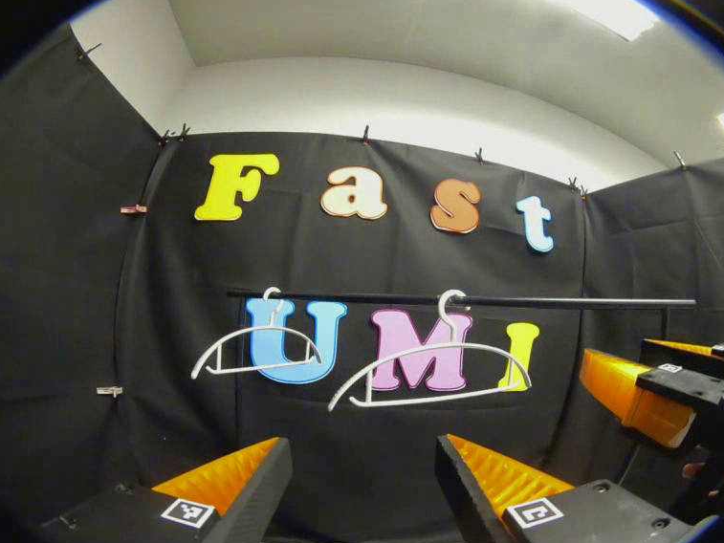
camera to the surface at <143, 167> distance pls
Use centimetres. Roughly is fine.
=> 91 centimetres
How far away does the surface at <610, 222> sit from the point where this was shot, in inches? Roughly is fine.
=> 42 inches
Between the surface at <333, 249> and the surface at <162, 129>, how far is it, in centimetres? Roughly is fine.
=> 105 centimetres
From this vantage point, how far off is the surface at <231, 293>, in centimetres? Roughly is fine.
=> 73 centimetres
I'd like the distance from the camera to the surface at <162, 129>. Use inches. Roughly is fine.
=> 41 inches
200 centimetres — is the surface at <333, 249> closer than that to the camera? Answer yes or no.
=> Yes
